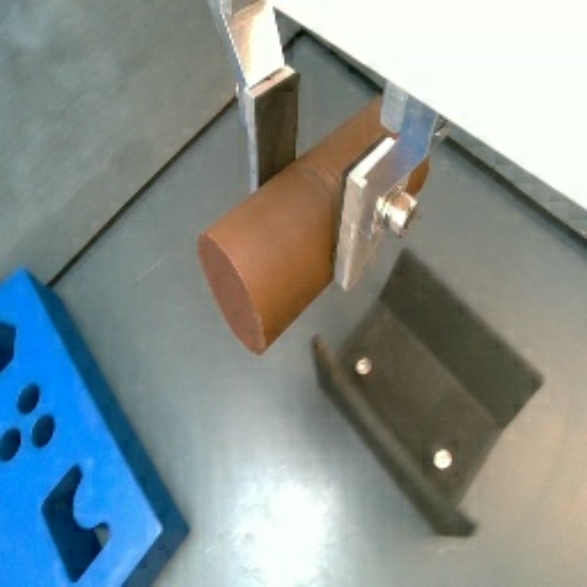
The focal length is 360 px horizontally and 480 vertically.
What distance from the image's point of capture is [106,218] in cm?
38.1

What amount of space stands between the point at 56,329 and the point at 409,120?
0.30 m

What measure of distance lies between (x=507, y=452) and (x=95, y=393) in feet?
1.04

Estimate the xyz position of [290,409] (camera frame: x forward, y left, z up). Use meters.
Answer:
(0.297, -0.003, -0.070)

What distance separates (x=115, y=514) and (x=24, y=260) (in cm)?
23.2

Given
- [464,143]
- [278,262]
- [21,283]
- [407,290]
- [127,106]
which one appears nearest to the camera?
[278,262]

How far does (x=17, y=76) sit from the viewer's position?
0.33 metres

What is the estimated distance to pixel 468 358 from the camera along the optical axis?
10.63 inches

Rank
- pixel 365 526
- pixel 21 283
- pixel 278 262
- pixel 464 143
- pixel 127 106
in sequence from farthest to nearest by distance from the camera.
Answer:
1. pixel 127 106
2. pixel 464 143
3. pixel 21 283
4. pixel 365 526
5. pixel 278 262

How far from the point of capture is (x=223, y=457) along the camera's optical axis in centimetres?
29.2

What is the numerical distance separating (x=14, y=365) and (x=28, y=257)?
0.345ft

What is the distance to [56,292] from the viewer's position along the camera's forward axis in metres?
0.37

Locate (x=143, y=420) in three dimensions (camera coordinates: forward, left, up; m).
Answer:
(0.311, 0.125, -0.081)

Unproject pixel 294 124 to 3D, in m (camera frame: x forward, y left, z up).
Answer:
(0.146, -0.003, 0.052)

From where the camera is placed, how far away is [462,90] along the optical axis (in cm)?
6.9

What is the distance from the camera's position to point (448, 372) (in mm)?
282

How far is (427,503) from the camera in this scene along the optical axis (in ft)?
0.73

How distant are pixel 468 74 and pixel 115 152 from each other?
15.09 inches

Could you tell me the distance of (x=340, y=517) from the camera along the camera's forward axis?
266 mm

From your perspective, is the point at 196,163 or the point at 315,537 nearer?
the point at 315,537

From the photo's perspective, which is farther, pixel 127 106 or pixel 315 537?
pixel 127 106

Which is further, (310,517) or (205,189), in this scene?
(205,189)

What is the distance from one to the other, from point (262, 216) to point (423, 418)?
20.5cm
